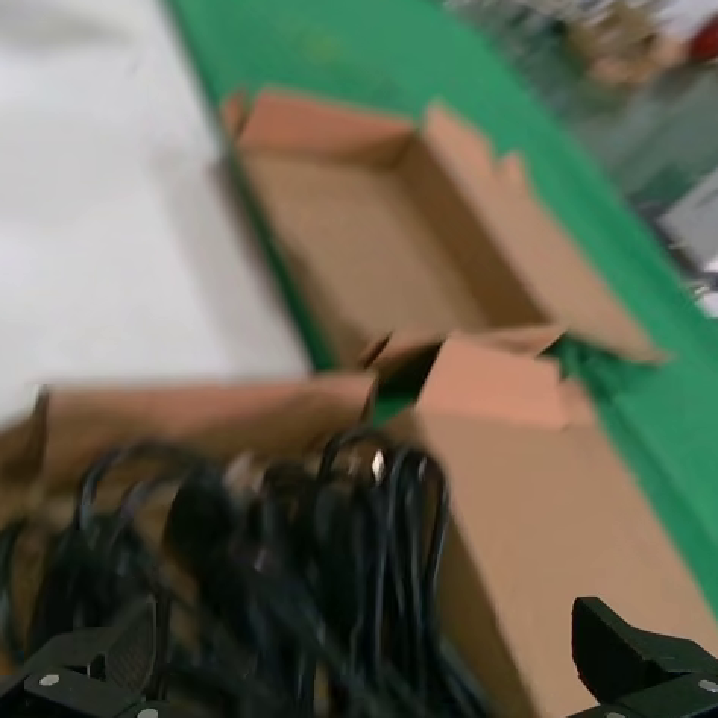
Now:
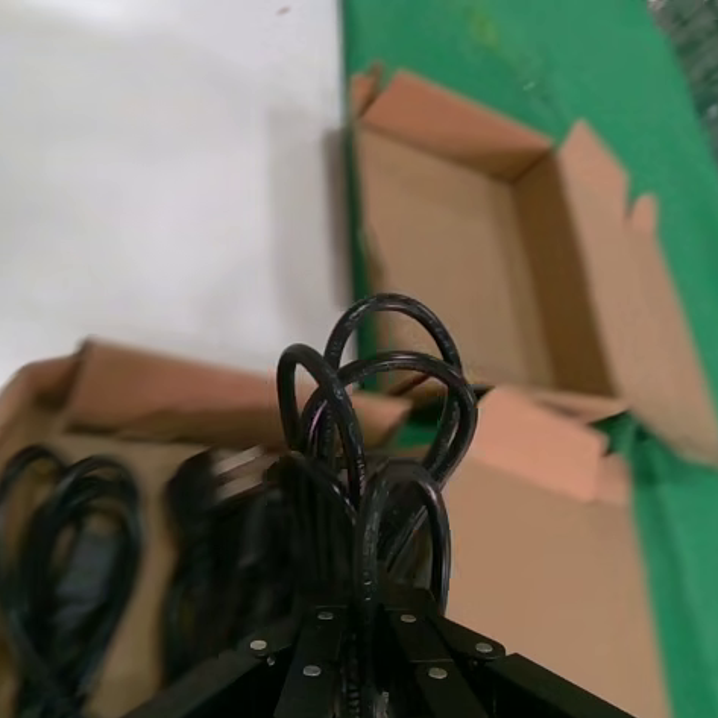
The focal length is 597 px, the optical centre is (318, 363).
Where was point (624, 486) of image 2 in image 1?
[587, 405]
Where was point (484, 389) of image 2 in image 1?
[437, 344]
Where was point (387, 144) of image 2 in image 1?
[270, 161]
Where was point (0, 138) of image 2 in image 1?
out of view
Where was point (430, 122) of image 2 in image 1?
[303, 129]
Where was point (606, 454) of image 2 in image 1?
[562, 379]
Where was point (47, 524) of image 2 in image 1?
[56, 594]
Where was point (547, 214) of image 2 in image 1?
[433, 186]
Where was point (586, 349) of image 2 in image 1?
[510, 291]
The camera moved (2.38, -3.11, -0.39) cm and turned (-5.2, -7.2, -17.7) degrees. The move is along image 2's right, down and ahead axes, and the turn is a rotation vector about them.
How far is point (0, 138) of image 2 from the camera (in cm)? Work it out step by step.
Same point in image 1: out of view, so can't triangulate
Estimated depth ≈ 33.7 cm
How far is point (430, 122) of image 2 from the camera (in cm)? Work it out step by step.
Same point in image 1: (303, 129)
Lens distortion: small
With the camera's turn undone = (303, 129) rotated by (5.2, 7.2, 17.7) degrees = (463, 80)
Disparity in y = 80 - 122 = -42 px
Pixels from centre = 80 - 363 = -283 px
Depth = (focal length * move down - pixels from centre * move ahead) / disparity = (597 * (-3.11) - (-283) * (-0.39)) / (-42) = (-1856.67 - 110.37) / (-42) = -1967.04 / (-42) = 46.8 cm
